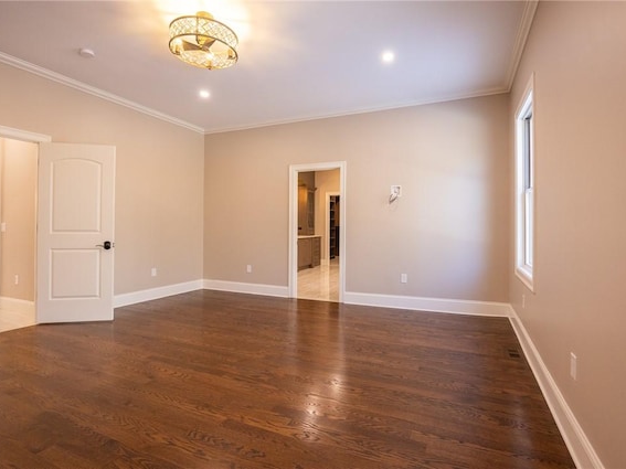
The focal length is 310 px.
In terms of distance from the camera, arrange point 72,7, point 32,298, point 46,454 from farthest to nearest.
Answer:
point 32,298
point 72,7
point 46,454

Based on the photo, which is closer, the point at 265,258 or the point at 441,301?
the point at 441,301

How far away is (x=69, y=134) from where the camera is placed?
159 inches

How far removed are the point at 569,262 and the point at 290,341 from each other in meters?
2.45

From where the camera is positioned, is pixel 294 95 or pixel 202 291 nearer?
pixel 294 95

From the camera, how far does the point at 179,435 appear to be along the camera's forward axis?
69.9 inches

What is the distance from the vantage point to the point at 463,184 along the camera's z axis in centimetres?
405

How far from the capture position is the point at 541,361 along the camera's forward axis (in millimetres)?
2230

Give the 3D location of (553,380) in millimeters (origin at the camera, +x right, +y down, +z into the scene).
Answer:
(1580, 955, 1941)

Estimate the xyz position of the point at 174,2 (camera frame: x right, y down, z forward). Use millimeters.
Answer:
(-1102, -1865, 2540)

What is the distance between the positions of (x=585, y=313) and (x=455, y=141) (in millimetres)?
3117

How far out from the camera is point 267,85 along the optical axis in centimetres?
391

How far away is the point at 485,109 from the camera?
12.9ft

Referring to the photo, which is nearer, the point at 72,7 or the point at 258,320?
the point at 72,7

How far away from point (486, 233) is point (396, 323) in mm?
1692

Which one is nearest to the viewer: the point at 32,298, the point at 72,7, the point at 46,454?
the point at 46,454

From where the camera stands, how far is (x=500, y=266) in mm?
3888

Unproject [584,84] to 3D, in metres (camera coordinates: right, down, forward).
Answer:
(1.41, -0.78, 1.53)

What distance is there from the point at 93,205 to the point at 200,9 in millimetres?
2685

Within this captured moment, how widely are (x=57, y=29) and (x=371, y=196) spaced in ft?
12.6

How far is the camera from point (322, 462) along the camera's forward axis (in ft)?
5.03

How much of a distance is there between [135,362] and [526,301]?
11.9ft

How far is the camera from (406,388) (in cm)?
221
